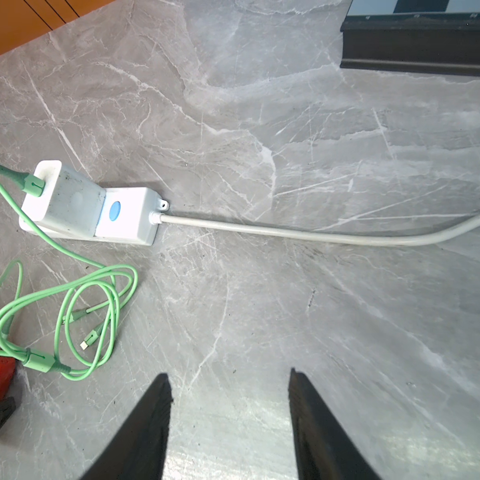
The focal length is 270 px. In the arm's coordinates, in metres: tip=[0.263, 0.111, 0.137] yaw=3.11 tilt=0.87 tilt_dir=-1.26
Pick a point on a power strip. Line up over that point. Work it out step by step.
Power strip: at (128, 216)
Spot straight below the gripper: (291, 360)
Offset right in the picture ~ -0.147 m
Offset up in the picture ~ 0.119 m
Picture right, in the arm's axes = (cos(yaw), sin(yaw)) = (cos(3.11), sin(3.11)) = (-1.000, 0.032)
Picture up, in the arm's axes = (-sin(yaw), cos(yaw)) = (-0.032, -1.000)
Move = offset right * picture right + offset up * picture up = -0.147 * (-1.000, 0.032) + 0.119 * (-0.032, -1.000) = (0.143, -0.124) m
Target = tip + move = (0.263, 0.111) + (0.143, -0.124) = (0.406, -0.013) m
Length of the move = sqrt(0.143**2 + (-0.124)**2) = 0.189 m
Lined up already (within 0.02 m)? 0.189 >= 0.02, so no
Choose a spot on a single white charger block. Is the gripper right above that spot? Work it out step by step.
Single white charger block: at (66, 199)
Spot straight below the gripper: (291, 360)
Offset right in the picture ~ -0.182 m
Offset up in the picture ~ 0.123 m
Picture right, in the arm's axes = (cos(yaw), sin(yaw)) = (cos(3.11), sin(3.11)) = (-1.000, 0.032)
Picture up, in the arm's axes = (-sin(yaw), cos(yaw)) = (-0.032, -1.000)
Move = offset right * picture right + offset up * picture up = -0.182 * (-1.000, 0.032) + 0.123 * (-0.032, -1.000) = (0.178, -0.129) m
Target = tip + move = (0.263, 0.111) + (0.178, -0.129) = (0.441, -0.018) m
Length of the move = sqrt(0.178**2 + (-0.129)**2) = 0.220 m
Lined up (within 0.02 m)? 0.220 >= 0.02, so no
